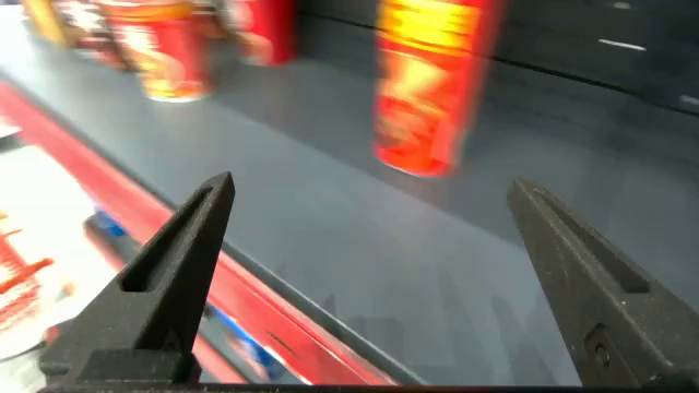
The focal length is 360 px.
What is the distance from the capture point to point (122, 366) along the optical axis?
0.061m

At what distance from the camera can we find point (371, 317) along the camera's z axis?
0.785 ft

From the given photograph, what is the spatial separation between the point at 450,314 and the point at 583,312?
161 millimetres

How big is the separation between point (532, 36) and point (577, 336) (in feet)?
1.136

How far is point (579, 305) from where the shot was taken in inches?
3.45

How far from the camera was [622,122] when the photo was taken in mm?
356

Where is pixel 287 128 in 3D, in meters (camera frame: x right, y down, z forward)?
(-0.065, -0.072, 0.382)

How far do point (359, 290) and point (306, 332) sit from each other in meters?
0.046

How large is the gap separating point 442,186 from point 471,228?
1.98 inches

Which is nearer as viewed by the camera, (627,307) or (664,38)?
(627,307)

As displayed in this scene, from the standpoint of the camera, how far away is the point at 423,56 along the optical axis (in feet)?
0.899

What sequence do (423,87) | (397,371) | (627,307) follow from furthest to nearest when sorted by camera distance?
1. (423,87)
2. (397,371)
3. (627,307)

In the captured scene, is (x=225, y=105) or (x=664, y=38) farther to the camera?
(x=225, y=105)

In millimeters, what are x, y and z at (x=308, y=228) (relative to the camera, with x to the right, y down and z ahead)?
(-33, 26, 290)

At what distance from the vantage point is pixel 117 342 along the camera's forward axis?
65 mm

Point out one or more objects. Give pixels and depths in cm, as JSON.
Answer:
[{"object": "smooth grey shelf", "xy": [362, 251], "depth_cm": 27.4}]

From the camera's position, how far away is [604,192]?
0.321m

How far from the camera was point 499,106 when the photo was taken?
40.8 cm
